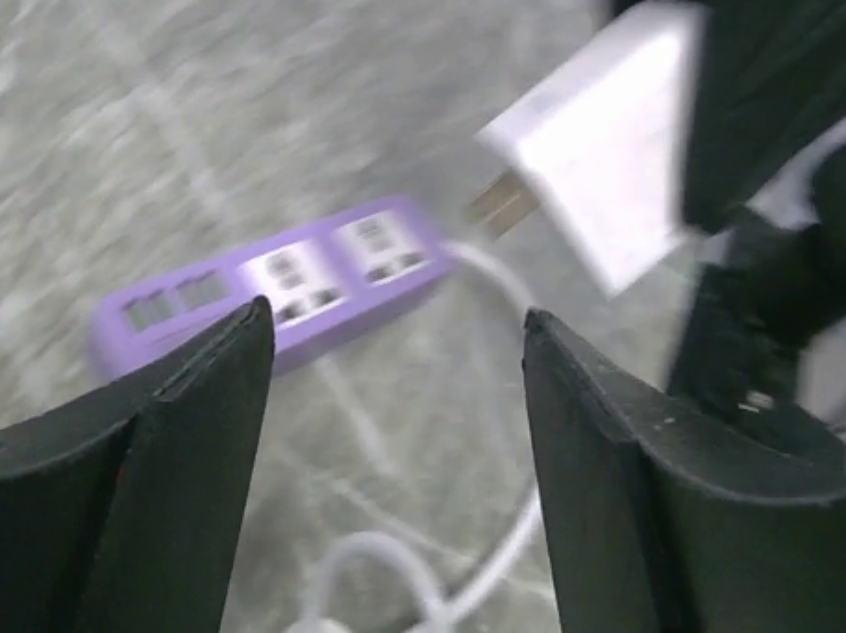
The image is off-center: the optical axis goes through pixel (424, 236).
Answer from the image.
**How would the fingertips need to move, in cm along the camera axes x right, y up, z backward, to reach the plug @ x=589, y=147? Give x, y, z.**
(4.5, 3.9, -2.2)

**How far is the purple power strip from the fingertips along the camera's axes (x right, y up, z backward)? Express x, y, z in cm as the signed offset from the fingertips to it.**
(-3.0, 0.2, -16.6)

